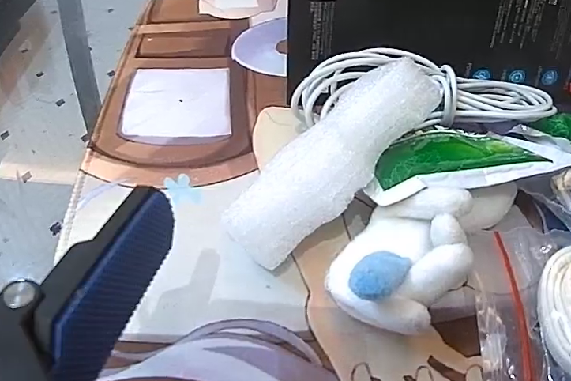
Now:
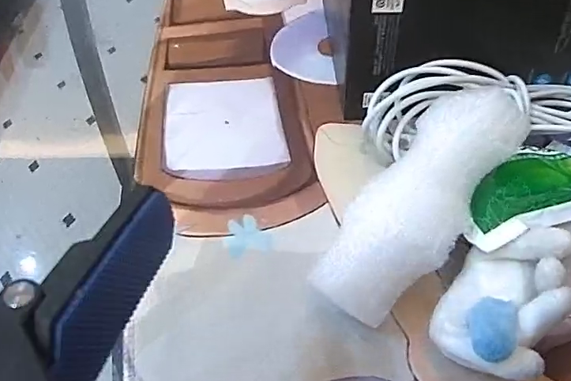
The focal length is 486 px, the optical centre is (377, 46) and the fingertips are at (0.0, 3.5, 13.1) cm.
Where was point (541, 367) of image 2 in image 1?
[425, 321]
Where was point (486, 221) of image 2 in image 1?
[389, 181]
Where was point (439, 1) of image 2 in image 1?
out of view
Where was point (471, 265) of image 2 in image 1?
[374, 223]
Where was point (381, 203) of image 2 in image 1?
[292, 158]
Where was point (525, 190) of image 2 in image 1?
[436, 159]
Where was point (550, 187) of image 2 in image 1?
[462, 158]
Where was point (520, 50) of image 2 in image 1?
[455, 43]
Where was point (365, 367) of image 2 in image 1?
[263, 311]
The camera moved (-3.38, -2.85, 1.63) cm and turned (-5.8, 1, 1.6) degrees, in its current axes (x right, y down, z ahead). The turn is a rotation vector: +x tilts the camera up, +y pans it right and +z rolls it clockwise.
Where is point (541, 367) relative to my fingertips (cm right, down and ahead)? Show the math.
Match in image 1: (425, 321)
Lens distortion: too large to triangulate
Depth by eye ≈ 11.2 cm
Right of the camera ≈ 4.7 cm
Down from the camera ≈ 9.2 cm
From the fingertips = (right, down, depth) − fingertips = (4.7, 9.2, 11.2) − (0.0, 3.5, 13.1) = (4.7, 5.7, -1.9) cm
Is that point where the fingertips would close? no
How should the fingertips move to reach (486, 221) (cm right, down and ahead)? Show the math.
Match in image 1: (389, 181)
Lens distortion: large, but it has little effect on this depth
Corrected for the turn = (389, 181) rotated by (5.8, -1, -1.6) degrees = (383, 129)
Shift in x = 383 − 486 = -103 px
Pixels from centre = 383 − 377 = 6 px
Depth = (focal length × move right − pixels from centre × move ahead) ÷ shift = (486 × (-3.38) − 6 × 1.63) ÷ (-103) = (-1642.68 − 9.78) ÷ (-103) = -1652.46 ÷ (-103) = 16.0 cm
Right of the camera ≈ 3.8 cm
Down from the camera ≈ 6.2 cm
From the fingertips = (right, down, depth) − fingertips = (3.8, 6.2, 16.0) − (0.0, 3.5, 13.1) = (3.8, 2.7, 2.9) cm
Is that point where the fingertips would close? no
